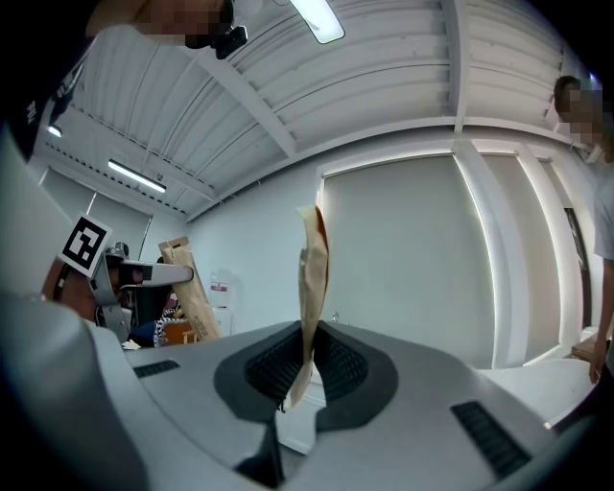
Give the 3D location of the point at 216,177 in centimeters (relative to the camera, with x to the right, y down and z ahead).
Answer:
(-162.2, -120.1, 216.7)

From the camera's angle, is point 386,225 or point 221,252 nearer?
point 386,225

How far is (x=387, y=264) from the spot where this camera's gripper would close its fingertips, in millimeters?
1254

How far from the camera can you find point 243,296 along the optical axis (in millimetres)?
1581

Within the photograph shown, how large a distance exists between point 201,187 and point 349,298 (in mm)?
2992

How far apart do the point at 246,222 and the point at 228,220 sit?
0.545m

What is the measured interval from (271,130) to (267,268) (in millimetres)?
1505

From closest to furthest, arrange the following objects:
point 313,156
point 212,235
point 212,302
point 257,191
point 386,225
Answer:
point 386,225, point 212,302, point 313,156, point 257,191, point 212,235

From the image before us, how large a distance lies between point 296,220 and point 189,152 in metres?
2.040

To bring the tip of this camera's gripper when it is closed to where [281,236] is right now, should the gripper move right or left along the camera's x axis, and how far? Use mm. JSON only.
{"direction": "left", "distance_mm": 286}

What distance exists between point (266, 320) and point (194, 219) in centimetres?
372.2

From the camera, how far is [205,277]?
214.2 centimetres

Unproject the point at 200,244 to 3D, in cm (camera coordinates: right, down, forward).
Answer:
(-223.1, -3.8, 261.0)

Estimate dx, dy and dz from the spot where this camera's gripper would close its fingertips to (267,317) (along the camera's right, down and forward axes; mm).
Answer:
(-406, 670, 1230)

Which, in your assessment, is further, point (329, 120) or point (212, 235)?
point (212, 235)

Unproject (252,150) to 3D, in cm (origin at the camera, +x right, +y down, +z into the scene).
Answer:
(-76.7, -132.5, 171.6)

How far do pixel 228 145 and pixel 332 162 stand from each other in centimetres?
143.3

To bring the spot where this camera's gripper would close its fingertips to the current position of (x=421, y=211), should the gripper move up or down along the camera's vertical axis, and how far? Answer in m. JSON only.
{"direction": "up", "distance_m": 0.371}

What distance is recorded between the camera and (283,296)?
4.340ft

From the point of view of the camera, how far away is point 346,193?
1541 mm

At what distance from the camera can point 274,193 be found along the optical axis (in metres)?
1.862

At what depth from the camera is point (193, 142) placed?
1463 mm

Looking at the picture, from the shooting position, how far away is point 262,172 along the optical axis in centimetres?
188.5

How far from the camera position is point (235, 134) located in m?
1.472

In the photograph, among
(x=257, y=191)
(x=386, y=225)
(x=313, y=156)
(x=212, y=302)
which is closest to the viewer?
(x=386, y=225)

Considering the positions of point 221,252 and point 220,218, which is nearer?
point 221,252

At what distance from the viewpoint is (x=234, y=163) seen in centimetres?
191.9
